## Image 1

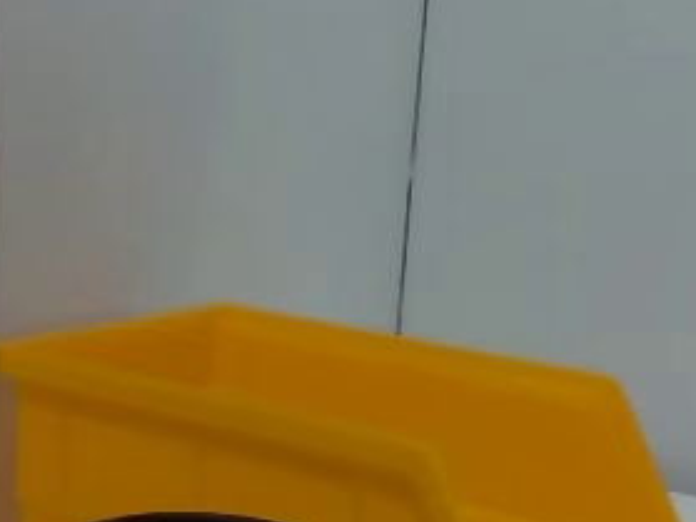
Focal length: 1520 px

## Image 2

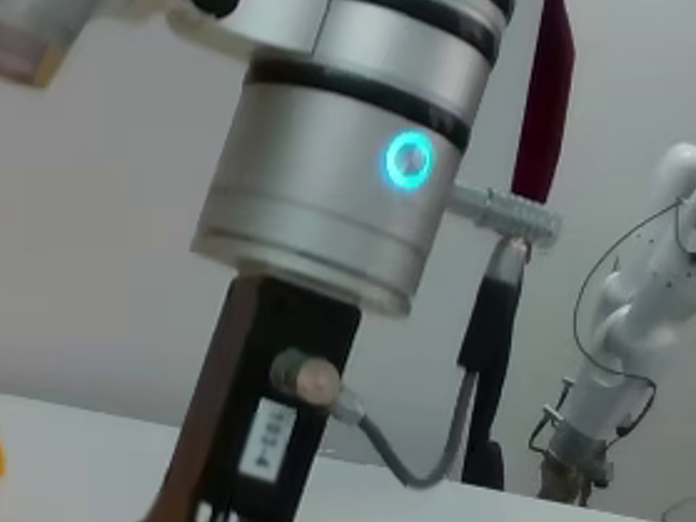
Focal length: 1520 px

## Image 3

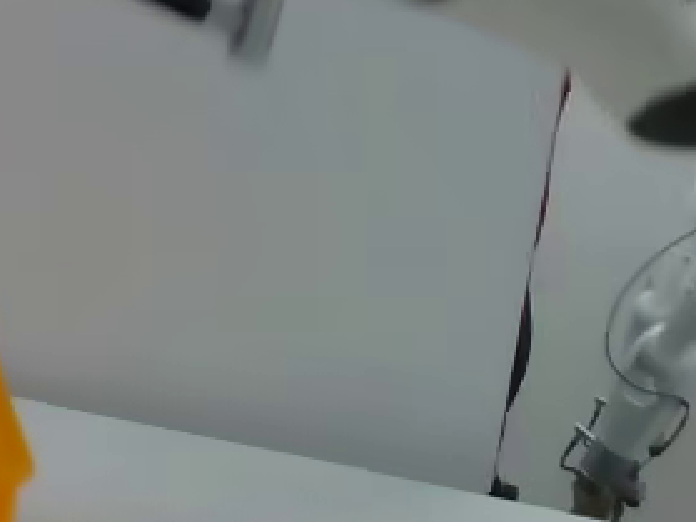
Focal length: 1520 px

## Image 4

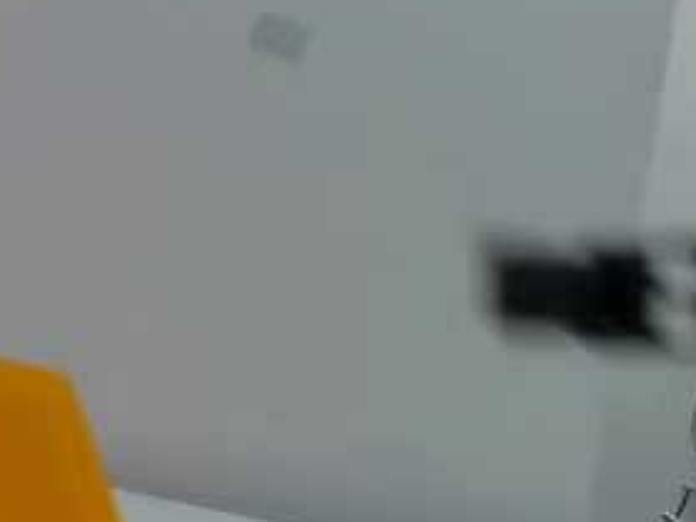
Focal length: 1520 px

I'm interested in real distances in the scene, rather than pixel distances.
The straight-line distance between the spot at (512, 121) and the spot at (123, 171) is 210 millimeters.
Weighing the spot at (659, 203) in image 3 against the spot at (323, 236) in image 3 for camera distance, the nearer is the spot at (323, 236) in image 3.
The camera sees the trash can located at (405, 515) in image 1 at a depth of 456 millimeters.
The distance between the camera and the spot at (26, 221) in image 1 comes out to 577 millimeters.
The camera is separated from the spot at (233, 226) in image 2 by 349 millimeters.
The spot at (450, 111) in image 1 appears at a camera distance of 892 millimeters.
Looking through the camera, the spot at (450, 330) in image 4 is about 811 millimeters away.
